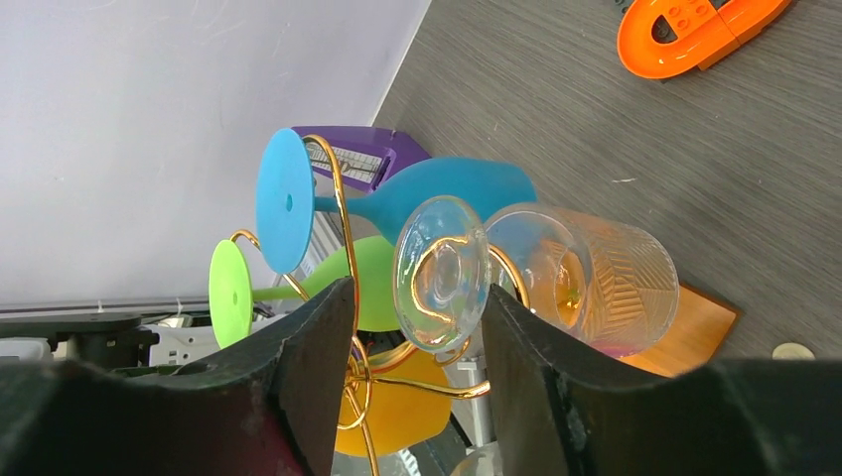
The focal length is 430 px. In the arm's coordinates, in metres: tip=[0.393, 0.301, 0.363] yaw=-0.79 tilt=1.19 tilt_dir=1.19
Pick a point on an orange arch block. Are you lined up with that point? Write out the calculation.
Orange arch block: at (711, 32)
Spot straight below the gripper: (441, 288)
Gap right in the picture ~ 0.044 m
Gap up in the picture ~ 0.224 m
Picture right, in the arm's axes = (cos(yaw), sin(yaw)) = (cos(-0.79), sin(-0.79)) = (0.704, -0.710)
Picture up, in the arm's axes = (-sin(yaw), cos(yaw)) = (0.710, 0.704)
Move = gap right * picture right + gap up * picture up = 0.044 * (0.704, -0.710) + 0.224 * (0.710, 0.704) = (0.190, 0.126) m
New position = tip + move = (0.393, 0.301) + (0.190, 0.126) = (0.583, 0.427) m
Length of the move = sqrt(0.190**2 + 0.126**2) = 0.228 m
Lined up (within 0.02 m)? 0.228 >= 0.02, so no
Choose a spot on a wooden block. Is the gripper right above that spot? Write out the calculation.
Wooden block: at (685, 347)
Spot straight below the gripper: (441, 288)
Gap right in the picture ~ 0.000 m
Gap up in the picture ~ -0.047 m
Picture right, in the arm's axes = (cos(yaw), sin(yaw)) = (cos(-0.79), sin(-0.79)) = (0.704, -0.710)
Picture up, in the arm's axes = (-sin(yaw), cos(yaw)) = (0.710, 0.704)
Move = gap right * picture right + gap up * picture up = 0.000 * (0.704, -0.710) + (-0.047) * (0.710, 0.704) = (-0.033, -0.033) m
New position = tip + move = (0.393, 0.301) + (-0.033, -0.033) = (0.360, 0.268) m
Length of the move = sqrt((-0.033)**2 + (-0.033)**2) = 0.047 m
Lined up (within 0.02 m)? 0.047 >= 0.02, so no
